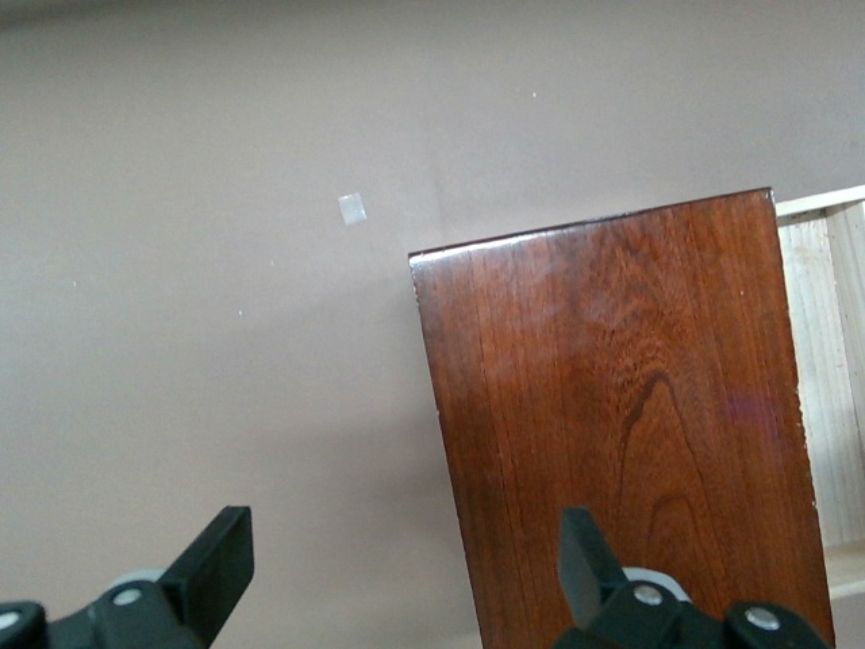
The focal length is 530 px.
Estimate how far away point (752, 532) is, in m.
0.377
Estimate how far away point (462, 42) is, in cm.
55.1
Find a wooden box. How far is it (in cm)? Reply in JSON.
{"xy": [622, 406], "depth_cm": 36.8}
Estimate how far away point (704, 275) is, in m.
0.362
